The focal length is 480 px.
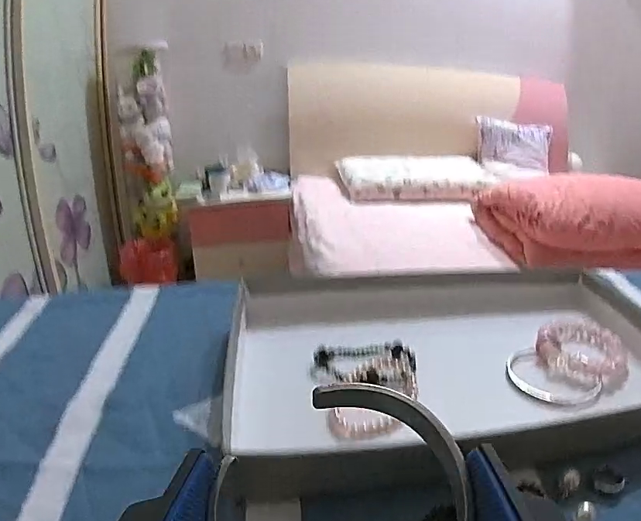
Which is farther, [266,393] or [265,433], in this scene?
[266,393]

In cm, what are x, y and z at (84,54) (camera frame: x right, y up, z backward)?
(-102.2, 93.5, -177.4)

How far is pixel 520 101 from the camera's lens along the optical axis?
222.2 cm

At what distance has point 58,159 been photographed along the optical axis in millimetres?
1569

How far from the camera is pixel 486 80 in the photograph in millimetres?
2186

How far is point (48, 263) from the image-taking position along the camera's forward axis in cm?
143.4

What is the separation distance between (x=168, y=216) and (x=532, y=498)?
2.12 meters

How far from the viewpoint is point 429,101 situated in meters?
2.19

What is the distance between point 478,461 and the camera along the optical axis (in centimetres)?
10.1

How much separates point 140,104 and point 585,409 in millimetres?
2064

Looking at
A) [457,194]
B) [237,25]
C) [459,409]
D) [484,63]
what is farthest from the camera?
[484,63]

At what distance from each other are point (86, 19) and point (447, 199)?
5.784ft

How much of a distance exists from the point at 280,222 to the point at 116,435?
1779mm

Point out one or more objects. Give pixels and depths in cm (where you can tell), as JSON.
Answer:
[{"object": "pearl", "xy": [585, 514], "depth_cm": 18.2}, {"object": "silver bangle", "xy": [553, 381]}, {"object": "dark open metal bangle", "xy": [421, 443]}, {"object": "grey tray", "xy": [258, 327], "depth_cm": 37.8}, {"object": "small ring", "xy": [607, 479]}]

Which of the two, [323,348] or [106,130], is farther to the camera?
[106,130]

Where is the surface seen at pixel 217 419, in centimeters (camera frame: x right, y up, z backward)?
(-6.4, -9.5, -27.6)

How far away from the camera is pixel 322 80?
2.13m

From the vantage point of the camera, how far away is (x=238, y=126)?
86.67 inches
